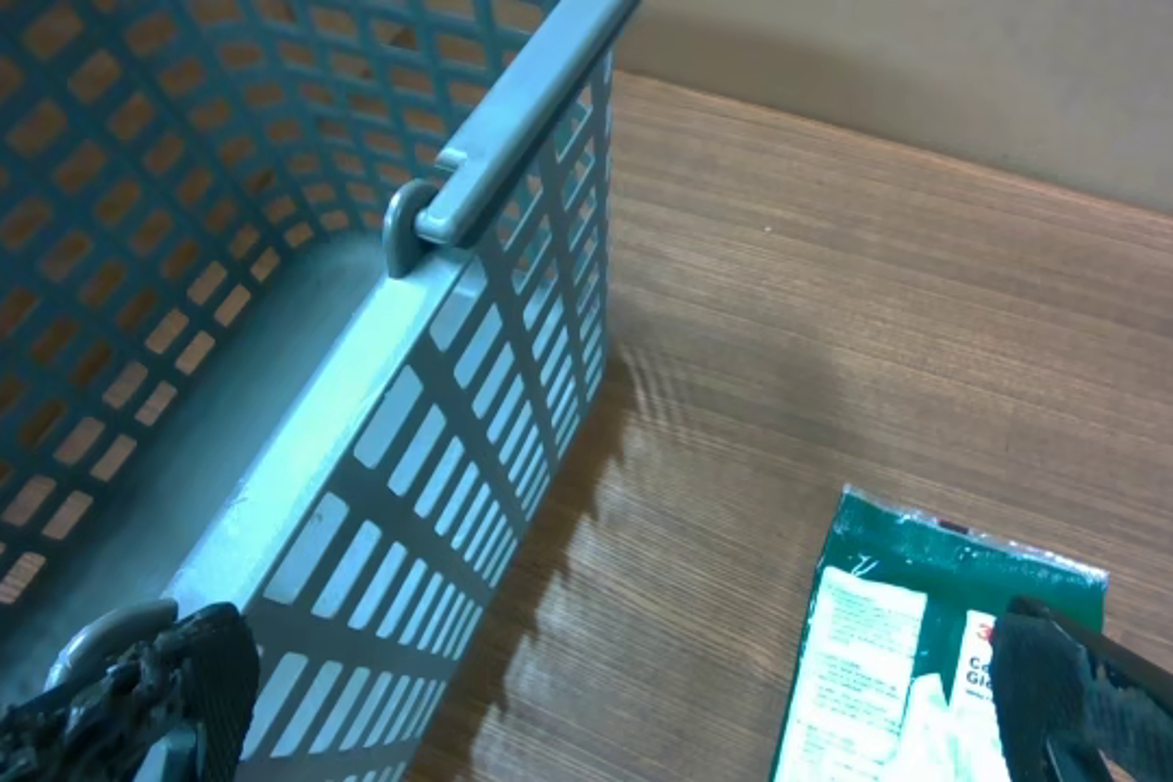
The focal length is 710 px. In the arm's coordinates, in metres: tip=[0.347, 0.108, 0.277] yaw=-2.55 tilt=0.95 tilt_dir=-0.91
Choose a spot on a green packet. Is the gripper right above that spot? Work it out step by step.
Green packet: pixel (919, 578)
Spot straight below the gripper: (678, 736)
Gap right in the picture ~ 0.125 m
Gap up in the picture ~ 0.073 m
Picture right, in the arm's axes = (cos(yaw), sin(yaw)) = (cos(-2.55), sin(-2.55)) = (-0.830, -0.558)
Picture up, in the arm's axes = (-sin(yaw), cos(yaw)) = (0.558, -0.830)
Move = gap right * picture right + gap up * picture up = 0.125 * (-0.830, -0.558) + 0.073 * (0.558, -0.830) = (-0.063, -0.130) m
Target = tip + move = (0.347, 0.108) + (-0.063, -0.130) = (0.284, -0.022) m
Distance to move = sqrt((-0.063)**2 + (-0.130)**2) = 0.144 m
Lined up (within 0.02 m)? 0.144 >= 0.02, so no
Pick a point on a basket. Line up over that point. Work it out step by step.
Basket: pixel (268, 355)
Spot straight below the gripper: (678, 736)
Gap right in the picture ~ -0.250 m
Gap up in the picture ~ 0.211 m
Picture right, in the arm's axes = (cos(yaw), sin(yaw)) = (cos(-2.55), sin(-2.55)) = (-0.830, -0.558)
Picture up, in the arm's axes = (-sin(yaw), cos(yaw)) = (0.558, -0.830)
Move = gap right * picture right + gap up * picture up = -0.250 * (-0.830, -0.558) + 0.211 * (0.558, -0.830) = (0.325, -0.036) m
Target = tip + move = (0.347, 0.108) + (0.325, -0.036) = (0.672, 0.072) m
Distance to move = sqrt(0.325**2 + (-0.036)**2) = 0.327 m
Lined up to begin with (within 0.02 m)? 0.327 >= 0.02, so no
